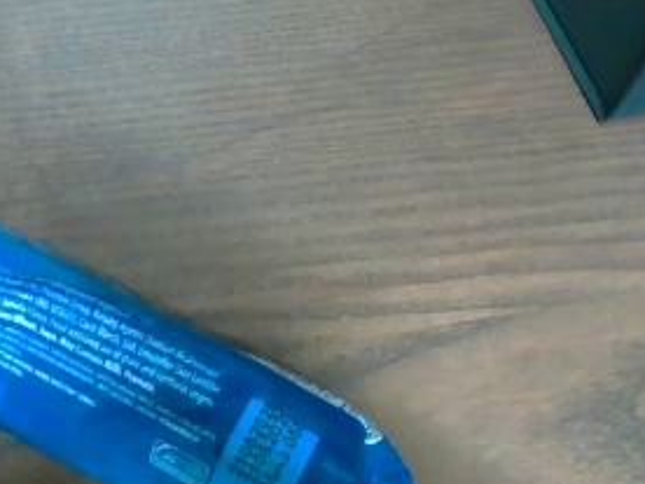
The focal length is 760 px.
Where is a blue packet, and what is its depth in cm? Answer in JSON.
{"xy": [206, 433], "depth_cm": 16.5}
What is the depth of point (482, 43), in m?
0.264
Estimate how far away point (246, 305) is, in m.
0.222
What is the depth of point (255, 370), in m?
0.171
